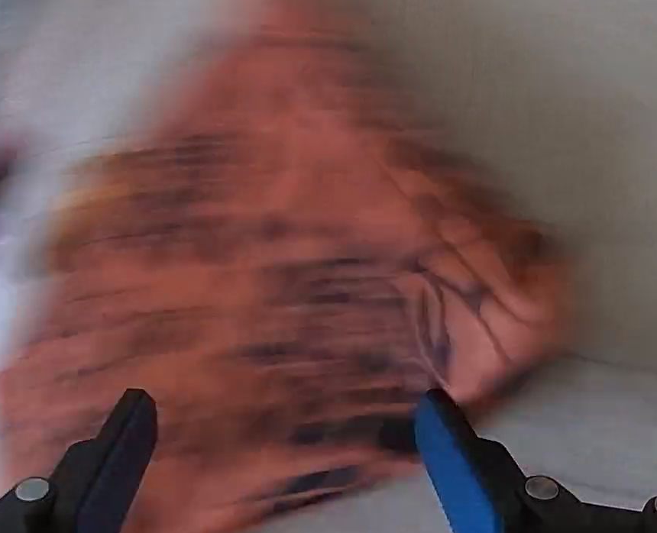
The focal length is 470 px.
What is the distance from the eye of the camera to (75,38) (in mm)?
515

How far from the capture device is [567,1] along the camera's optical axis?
0.457 feet

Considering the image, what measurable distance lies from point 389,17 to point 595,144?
0.376 ft

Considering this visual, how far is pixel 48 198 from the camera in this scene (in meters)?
0.52

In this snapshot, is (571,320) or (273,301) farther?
(273,301)

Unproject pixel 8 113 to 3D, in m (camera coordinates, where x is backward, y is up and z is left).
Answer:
(-0.570, 0.236, 0.477)

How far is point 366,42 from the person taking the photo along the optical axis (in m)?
0.20

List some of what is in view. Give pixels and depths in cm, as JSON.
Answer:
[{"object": "orange floral garment", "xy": [274, 282], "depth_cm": 19.2}]

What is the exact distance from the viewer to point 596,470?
4.15 inches

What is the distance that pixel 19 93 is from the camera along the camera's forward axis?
0.55 metres

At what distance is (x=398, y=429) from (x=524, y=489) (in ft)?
0.24

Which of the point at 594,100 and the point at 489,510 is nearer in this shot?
the point at 489,510

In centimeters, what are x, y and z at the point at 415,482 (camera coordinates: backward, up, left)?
(-13.9, -6.9, -2.9)

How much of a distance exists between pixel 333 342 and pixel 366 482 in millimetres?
51

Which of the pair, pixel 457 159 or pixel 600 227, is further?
pixel 457 159

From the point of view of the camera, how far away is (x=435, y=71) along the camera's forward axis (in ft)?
0.56

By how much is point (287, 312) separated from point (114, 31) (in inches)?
21.20

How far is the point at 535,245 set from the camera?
13.3 cm
